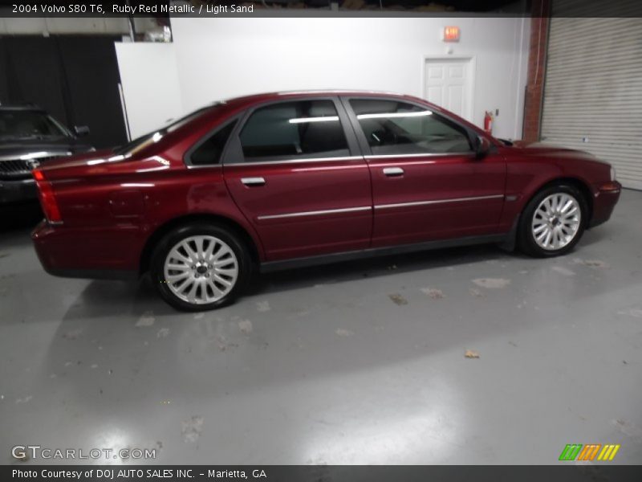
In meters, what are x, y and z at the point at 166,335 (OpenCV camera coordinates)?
(-0.96, 0.58, 2.48)

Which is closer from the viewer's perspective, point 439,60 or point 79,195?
point 79,195

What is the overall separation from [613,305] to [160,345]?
9.49ft

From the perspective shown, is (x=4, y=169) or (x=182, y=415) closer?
(x=182, y=415)

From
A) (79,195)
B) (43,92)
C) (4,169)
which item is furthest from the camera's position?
(43,92)

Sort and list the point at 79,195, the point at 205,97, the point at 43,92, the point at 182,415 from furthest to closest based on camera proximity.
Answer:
1. the point at 43,92
2. the point at 205,97
3. the point at 79,195
4. the point at 182,415

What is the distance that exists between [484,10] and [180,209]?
8.41m

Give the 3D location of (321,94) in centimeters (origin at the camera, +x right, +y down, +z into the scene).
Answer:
(0, -105, 285)

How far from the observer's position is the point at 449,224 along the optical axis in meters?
3.14

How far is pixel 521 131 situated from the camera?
7930mm

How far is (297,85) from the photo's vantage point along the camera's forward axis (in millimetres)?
6586

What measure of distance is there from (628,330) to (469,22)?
6.61 m

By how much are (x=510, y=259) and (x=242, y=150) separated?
245 cm

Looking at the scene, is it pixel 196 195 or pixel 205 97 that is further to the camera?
pixel 205 97

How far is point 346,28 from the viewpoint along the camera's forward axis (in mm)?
6543

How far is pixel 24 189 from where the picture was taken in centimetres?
443

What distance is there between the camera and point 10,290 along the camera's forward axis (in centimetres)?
325

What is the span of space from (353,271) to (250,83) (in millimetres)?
4369

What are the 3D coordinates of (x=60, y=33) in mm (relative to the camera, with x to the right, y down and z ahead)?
(-5464, -4353, 8391)

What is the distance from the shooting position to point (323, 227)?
282 cm

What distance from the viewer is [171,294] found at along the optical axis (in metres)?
2.66

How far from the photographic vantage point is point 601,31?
621 cm

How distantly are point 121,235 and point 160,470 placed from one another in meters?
1.46
